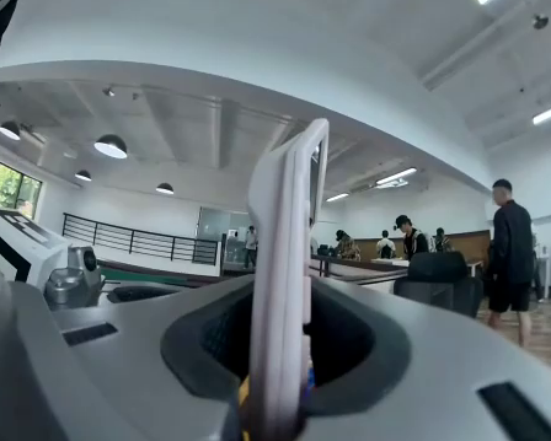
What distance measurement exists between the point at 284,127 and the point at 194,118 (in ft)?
6.27

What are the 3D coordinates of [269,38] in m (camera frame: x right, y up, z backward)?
(-0.074, 1.416, -1.039)

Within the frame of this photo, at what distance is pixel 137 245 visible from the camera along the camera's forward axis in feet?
16.69

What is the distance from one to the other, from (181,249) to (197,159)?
2.81 meters

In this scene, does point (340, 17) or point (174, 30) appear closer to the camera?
point (174, 30)

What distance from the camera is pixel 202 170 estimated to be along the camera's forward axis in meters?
5.66

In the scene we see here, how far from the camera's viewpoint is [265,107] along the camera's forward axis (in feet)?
3.81

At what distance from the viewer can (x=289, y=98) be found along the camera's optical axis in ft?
3.45

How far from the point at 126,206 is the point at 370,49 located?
688.7cm

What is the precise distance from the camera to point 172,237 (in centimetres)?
535.6

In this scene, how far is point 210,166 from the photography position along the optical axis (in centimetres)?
553.6

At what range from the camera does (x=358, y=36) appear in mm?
1360

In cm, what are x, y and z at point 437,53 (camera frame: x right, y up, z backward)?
(203.0, 200.9, -121.9)

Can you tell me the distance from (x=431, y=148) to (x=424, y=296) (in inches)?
61.69

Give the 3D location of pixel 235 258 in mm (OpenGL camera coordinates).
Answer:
(-1270, -1227, -5946)

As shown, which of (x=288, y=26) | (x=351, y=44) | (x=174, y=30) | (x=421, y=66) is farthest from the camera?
(x=421, y=66)

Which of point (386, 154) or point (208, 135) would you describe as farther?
point (208, 135)

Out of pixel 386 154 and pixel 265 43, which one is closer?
pixel 265 43

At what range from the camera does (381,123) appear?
1.27m

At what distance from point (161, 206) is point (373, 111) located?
5.92m

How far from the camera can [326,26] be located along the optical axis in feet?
4.05

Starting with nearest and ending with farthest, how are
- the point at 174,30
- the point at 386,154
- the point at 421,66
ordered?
the point at 174,30 < the point at 421,66 < the point at 386,154

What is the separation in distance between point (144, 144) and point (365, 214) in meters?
6.87
